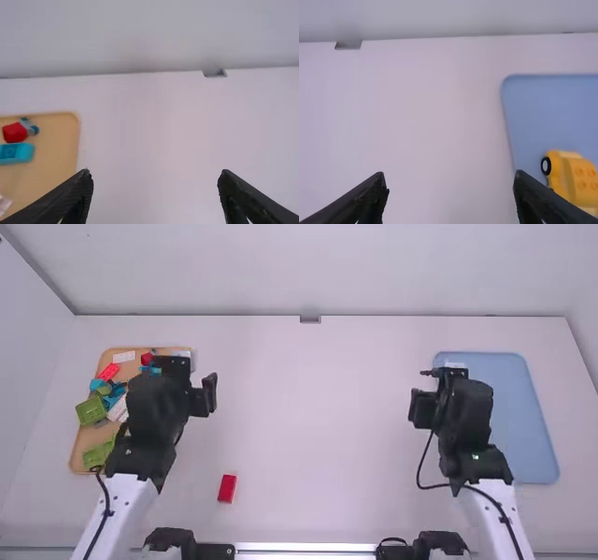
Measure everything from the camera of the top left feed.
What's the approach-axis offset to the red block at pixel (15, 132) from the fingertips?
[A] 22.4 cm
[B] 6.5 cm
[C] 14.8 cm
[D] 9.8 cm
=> A
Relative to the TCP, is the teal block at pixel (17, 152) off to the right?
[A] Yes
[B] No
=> B
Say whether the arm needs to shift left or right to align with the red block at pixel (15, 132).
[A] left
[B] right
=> A
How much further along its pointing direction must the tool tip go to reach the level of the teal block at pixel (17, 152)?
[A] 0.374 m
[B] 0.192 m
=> B
